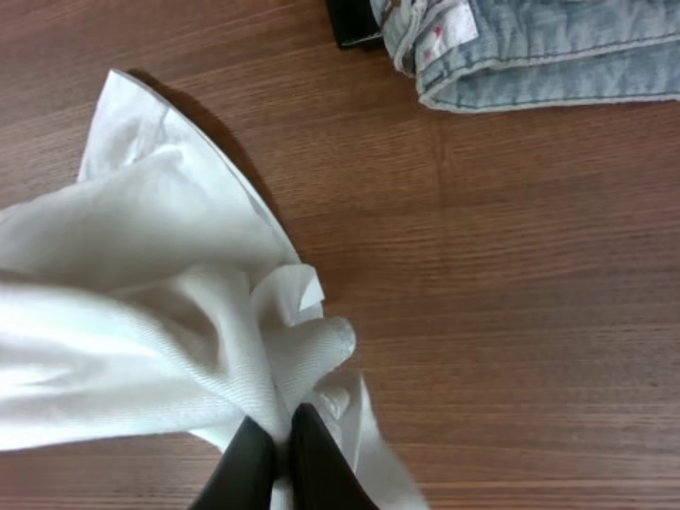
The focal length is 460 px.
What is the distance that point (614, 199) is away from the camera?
0.819 ft

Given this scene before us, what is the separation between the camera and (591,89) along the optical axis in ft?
0.714

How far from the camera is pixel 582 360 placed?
10.41 inches

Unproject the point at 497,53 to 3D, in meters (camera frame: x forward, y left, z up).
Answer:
(0.185, -0.061, 0.079)

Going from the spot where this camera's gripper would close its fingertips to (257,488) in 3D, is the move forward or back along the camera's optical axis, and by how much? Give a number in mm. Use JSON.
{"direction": "back", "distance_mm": 35}

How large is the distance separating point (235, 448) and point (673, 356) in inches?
10.54

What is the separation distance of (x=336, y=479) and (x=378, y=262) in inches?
8.34

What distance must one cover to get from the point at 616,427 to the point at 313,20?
0.280 m

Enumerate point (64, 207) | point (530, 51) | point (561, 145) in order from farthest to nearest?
point (64, 207) → point (561, 145) → point (530, 51)

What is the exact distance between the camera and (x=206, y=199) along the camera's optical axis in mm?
270

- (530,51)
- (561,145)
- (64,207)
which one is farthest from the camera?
(64,207)

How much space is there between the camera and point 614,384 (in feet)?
0.866

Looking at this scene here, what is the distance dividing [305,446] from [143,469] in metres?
0.309

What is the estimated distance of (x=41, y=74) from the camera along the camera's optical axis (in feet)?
0.926

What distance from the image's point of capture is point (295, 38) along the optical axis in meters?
0.258

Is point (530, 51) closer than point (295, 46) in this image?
Yes

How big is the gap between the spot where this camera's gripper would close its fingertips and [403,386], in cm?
19.7

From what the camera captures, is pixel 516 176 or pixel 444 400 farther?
pixel 444 400

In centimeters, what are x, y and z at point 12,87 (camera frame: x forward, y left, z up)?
(28.7, 22.2, 11.4)

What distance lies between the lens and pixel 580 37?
0.200m

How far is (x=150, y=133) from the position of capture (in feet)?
0.887

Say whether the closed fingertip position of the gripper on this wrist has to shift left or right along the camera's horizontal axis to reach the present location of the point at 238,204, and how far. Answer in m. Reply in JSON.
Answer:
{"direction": "left", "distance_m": 0.050}

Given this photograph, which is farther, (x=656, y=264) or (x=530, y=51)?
(x=656, y=264)

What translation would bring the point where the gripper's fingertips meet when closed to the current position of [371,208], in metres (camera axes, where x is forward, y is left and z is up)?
(0.173, -0.028, 0.061)

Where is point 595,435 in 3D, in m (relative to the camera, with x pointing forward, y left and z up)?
(0.269, -0.141, -0.100)

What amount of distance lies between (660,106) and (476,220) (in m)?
0.100

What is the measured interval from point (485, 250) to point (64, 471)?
0.341 meters
